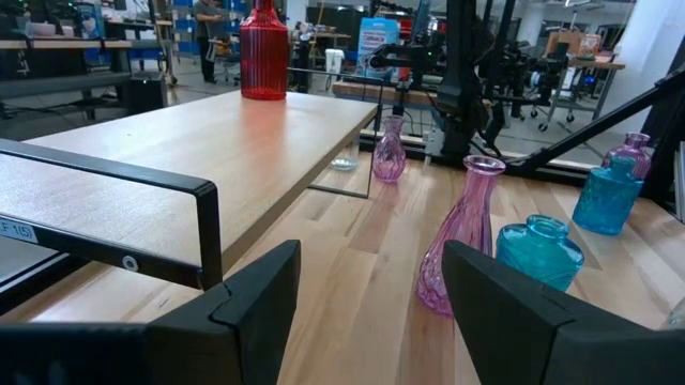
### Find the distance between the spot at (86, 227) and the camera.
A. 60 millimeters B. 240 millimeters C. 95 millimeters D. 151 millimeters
D

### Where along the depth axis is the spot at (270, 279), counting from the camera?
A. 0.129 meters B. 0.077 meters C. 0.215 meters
B

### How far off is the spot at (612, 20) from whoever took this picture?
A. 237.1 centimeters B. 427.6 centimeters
B

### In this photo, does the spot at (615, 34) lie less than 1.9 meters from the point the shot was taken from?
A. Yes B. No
B

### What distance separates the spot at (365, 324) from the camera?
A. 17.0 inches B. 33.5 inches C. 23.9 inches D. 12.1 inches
D

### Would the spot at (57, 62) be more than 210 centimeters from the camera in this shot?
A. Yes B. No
A

